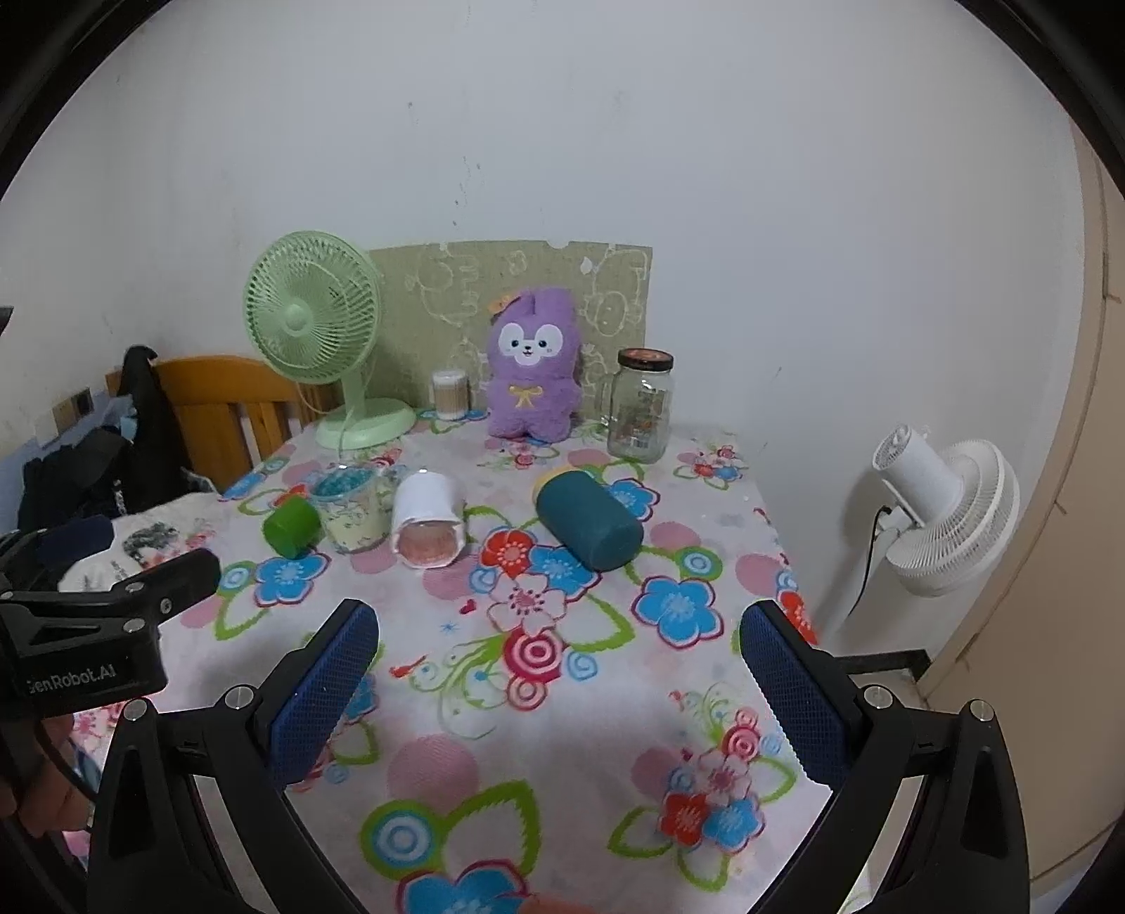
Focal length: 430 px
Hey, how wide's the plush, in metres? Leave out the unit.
0.123
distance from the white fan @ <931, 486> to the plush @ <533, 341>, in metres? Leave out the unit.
0.648
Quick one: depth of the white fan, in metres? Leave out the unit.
0.480
